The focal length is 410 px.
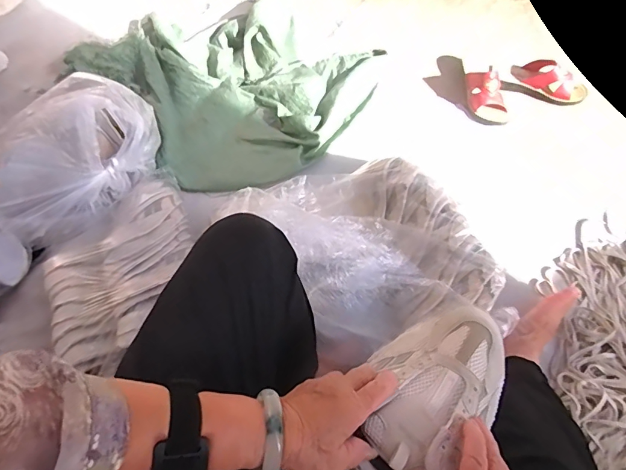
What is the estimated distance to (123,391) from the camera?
0.942 ft

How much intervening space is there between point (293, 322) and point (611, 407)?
0.581 m

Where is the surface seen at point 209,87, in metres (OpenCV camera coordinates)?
(-0.269, -0.385, 1.077)

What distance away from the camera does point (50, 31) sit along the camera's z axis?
124.4cm

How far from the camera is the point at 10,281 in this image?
0.704m

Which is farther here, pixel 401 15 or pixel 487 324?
pixel 401 15

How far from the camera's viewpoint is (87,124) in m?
0.710

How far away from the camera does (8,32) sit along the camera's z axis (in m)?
1.248

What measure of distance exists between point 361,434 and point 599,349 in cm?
62.6

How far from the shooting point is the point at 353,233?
0.732 meters

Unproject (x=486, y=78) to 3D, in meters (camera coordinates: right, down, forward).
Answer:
(0.423, -0.384, 1.012)

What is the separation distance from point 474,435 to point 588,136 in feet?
3.186

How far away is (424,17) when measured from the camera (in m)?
1.234

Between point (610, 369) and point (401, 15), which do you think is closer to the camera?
point (610, 369)

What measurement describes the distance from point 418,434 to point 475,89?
0.935m

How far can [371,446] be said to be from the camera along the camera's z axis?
368 mm

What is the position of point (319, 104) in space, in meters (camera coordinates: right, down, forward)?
(0.017, -0.316, 1.004)

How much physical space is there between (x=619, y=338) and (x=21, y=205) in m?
1.150

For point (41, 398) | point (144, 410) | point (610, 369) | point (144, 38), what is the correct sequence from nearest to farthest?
1. point (41, 398)
2. point (144, 410)
3. point (610, 369)
4. point (144, 38)

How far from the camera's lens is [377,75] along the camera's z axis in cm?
108.7

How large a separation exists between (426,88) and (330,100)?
282 mm

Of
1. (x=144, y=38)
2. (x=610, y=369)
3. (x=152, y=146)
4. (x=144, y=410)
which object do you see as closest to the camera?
(x=144, y=410)

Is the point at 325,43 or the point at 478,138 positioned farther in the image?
the point at 325,43
